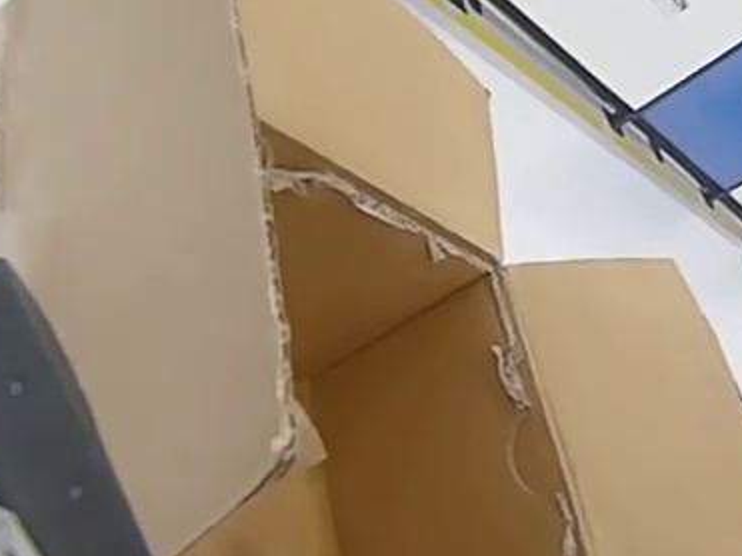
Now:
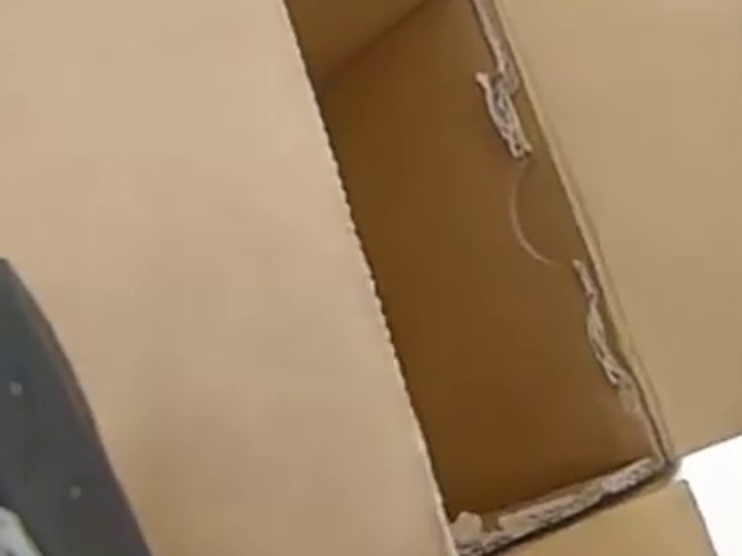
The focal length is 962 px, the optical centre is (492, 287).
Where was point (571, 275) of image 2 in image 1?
[552, 504]
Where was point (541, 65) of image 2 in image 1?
[540, 344]
